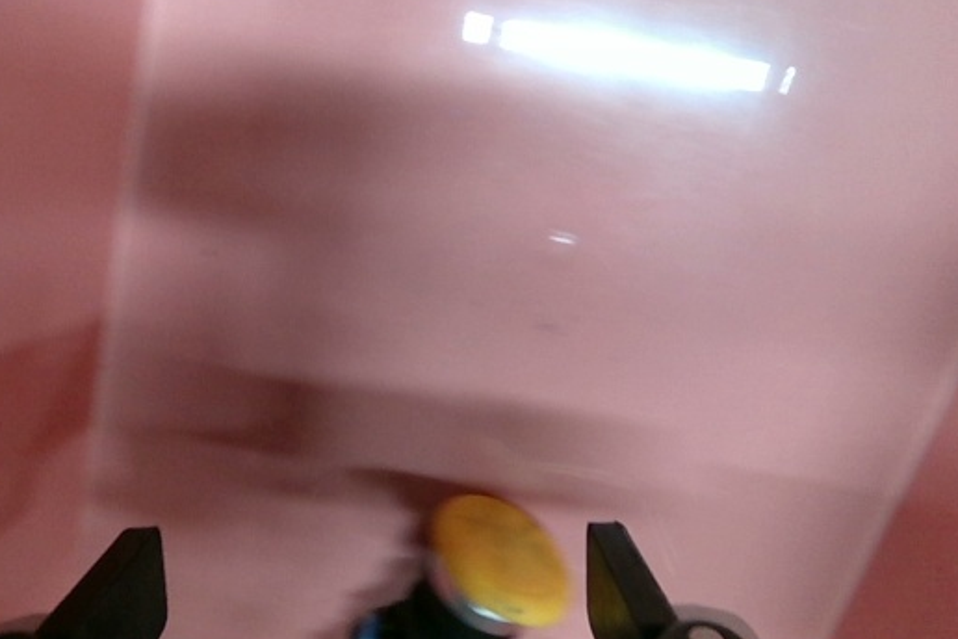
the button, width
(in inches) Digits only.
1.5
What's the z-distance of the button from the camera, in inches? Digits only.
7.1
